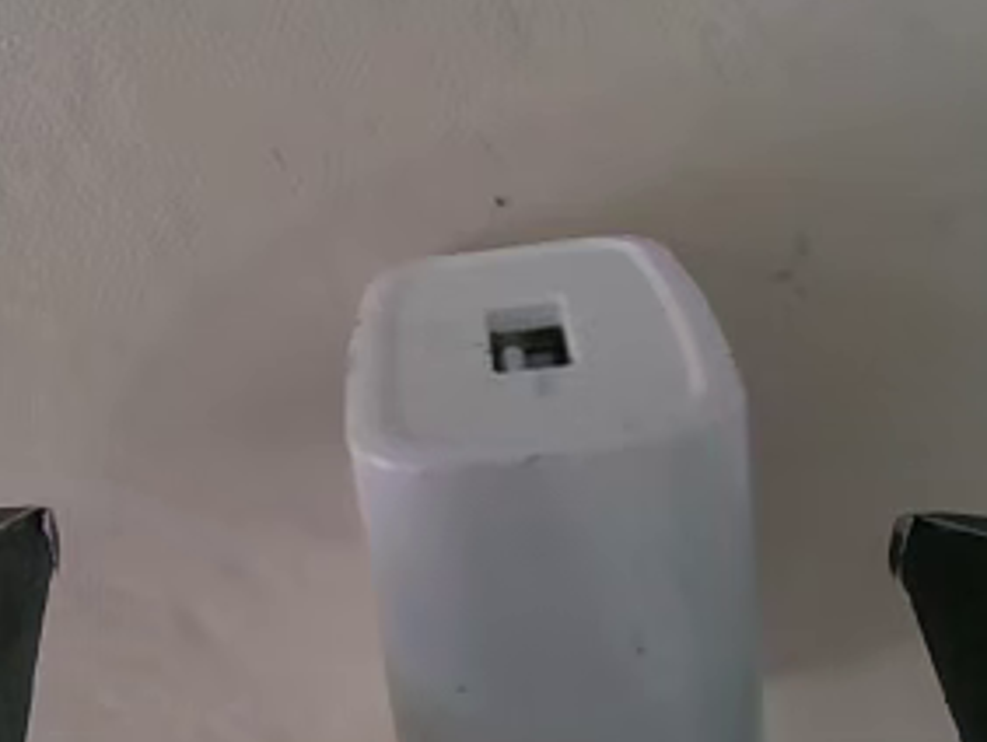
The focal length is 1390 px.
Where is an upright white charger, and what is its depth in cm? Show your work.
Location: (568, 638)
Edge pixels: (389, 685), (753, 639)
Apparent size = sqrt((753 - 389)**2 + (685 - 639)**2) = 367 px
True size ~ 2.3 cm
Depth = focal length * true size / apparent size = 1390 * 2.3 / 367 = 8.7 cm
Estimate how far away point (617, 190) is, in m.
0.109
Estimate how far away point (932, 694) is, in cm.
11.5
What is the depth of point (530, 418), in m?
0.085
